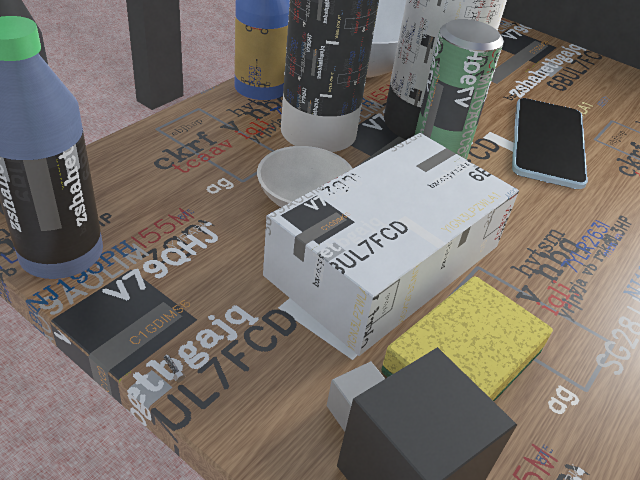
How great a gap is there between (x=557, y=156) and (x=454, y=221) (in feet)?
0.768

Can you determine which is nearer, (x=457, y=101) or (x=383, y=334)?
(x=383, y=334)

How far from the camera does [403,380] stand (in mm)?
339

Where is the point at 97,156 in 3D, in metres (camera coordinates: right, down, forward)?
(-0.199, -0.075, 0.571)

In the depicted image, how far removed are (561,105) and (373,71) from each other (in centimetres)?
22.3

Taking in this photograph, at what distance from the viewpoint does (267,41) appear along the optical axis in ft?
2.054

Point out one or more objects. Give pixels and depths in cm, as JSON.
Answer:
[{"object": "phone", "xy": [549, 144], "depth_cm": 64.8}, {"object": "bowl", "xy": [298, 172], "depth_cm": 57.2}]

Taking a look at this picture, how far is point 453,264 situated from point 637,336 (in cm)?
14.8

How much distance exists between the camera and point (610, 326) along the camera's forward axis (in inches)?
18.98

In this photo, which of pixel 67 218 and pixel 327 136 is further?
pixel 327 136

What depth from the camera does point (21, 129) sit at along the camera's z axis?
377 millimetres

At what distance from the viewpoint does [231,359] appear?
0.425 m

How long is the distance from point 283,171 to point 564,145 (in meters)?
0.295

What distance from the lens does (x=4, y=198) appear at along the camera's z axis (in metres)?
0.417

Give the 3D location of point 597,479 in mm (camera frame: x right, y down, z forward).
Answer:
(168, 145, 387)

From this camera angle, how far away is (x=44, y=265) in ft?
1.479

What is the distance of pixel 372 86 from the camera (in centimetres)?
71.5

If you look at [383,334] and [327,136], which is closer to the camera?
[383,334]
